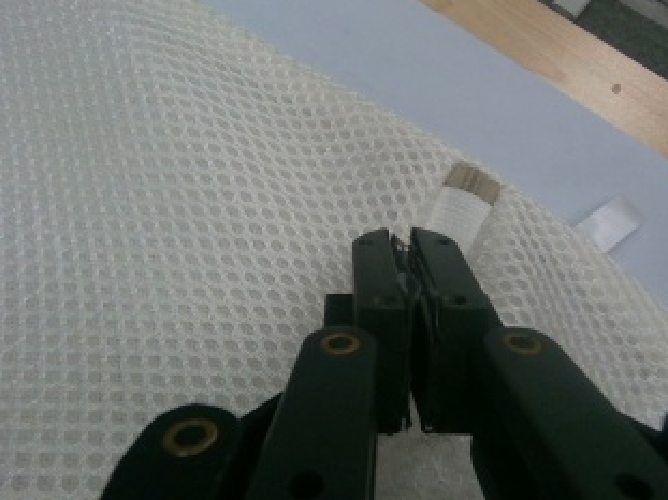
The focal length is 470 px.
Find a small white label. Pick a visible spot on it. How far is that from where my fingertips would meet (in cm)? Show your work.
Where the fingertips would meet: at (397, 269), depth ≈ 11.2 cm
Small white label: at (608, 224), depth ≈ 13.0 cm
Forward = object depth - fingertip depth = 13.0 - 11.2 = 1.8 cm
Right of the fingertips ≈ 6.1 cm
Down from the fingertips ≈ -1.2 cm
Straight-line distance = sqrt(forward^2 + right^2 + down^2) = sqrt(1.8^2 + 6.1^2 + (-1.2)^2) = 6.5 cm
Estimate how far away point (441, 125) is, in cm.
13.9
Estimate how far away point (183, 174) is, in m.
0.099
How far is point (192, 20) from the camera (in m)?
0.124
